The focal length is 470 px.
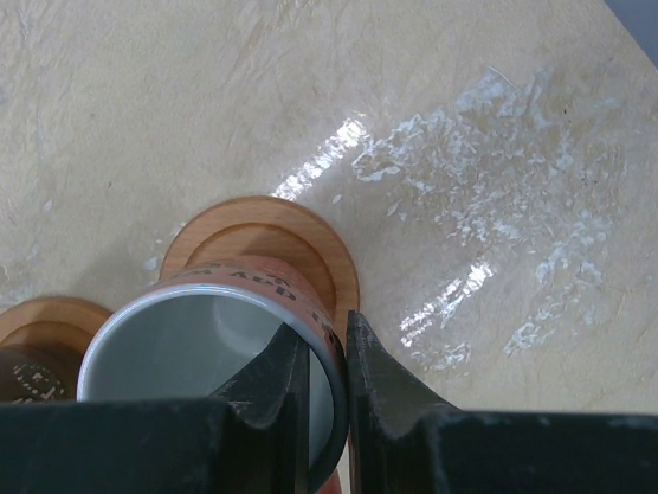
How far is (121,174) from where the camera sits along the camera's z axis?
20.8 cm

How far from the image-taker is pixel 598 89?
0.197 metres

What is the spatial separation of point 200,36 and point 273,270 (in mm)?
115

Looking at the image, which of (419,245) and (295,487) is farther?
(419,245)

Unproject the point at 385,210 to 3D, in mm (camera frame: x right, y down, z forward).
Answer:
(25, -16, 206)

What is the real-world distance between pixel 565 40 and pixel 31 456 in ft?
0.744

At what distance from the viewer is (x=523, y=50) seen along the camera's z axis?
197 millimetres

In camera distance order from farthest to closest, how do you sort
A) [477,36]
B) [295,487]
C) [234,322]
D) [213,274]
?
1. [477,36]
2. [234,322]
3. [213,274]
4. [295,487]

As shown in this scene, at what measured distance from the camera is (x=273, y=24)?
199 millimetres

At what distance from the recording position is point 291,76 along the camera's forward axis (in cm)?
20.1

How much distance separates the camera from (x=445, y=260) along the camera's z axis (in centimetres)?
20.7

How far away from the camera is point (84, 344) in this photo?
20.9 cm

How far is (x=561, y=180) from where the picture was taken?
7.95 inches

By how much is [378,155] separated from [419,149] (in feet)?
0.059

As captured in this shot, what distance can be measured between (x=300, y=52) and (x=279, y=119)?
0.094ft

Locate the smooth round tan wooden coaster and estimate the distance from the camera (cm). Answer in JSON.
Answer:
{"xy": [256, 238], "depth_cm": 20.3}

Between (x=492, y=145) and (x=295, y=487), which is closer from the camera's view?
(x=295, y=487)

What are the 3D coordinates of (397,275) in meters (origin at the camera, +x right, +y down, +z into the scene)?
(0.031, 0.013, 0.209)
